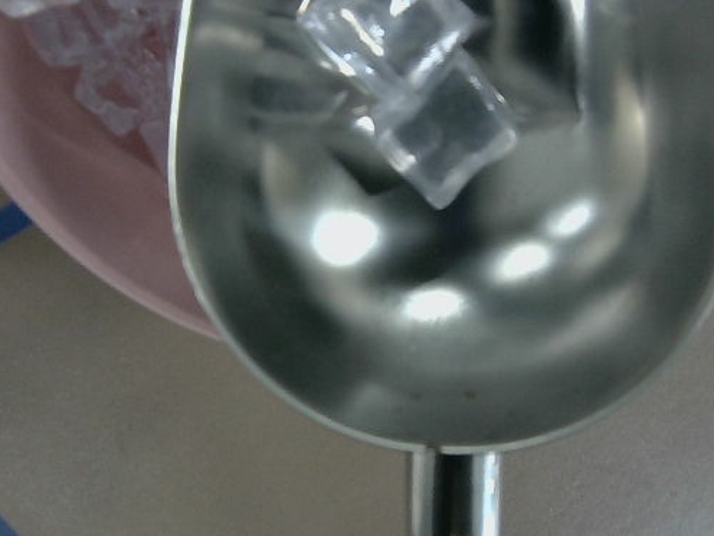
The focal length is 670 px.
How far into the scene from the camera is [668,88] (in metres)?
0.116

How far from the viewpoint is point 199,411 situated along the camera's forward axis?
0.866ft

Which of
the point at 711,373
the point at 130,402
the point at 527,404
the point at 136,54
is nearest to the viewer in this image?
the point at 527,404

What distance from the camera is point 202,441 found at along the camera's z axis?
0.877 ft

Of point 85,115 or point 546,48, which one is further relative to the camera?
point 85,115

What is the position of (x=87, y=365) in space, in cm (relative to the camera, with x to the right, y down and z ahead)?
(-10.0, 3.6, 25.4)

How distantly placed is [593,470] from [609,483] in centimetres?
1.1

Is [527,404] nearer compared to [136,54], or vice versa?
[527,404]

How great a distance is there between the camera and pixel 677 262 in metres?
0.113

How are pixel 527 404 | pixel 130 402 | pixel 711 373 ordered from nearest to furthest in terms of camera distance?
pixel 527 404
pixel 130 402
pixel 711 373

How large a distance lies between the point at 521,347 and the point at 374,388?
27mm

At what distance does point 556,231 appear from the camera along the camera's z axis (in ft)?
0.402

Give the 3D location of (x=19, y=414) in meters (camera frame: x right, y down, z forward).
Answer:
(-0.126, 0.054, 0.255)

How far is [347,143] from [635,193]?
5.4cm

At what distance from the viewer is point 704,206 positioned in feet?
0.367

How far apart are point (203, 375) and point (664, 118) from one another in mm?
196

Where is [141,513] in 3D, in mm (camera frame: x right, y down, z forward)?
(-86, 98, 271)

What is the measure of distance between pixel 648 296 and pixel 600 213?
17 millimetres

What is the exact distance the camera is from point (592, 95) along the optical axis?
0.123 m

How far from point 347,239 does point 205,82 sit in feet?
0.123

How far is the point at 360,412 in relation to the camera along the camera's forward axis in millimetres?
109

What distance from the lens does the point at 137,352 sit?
10.04 inches

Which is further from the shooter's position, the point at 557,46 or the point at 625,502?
the point at 625,502
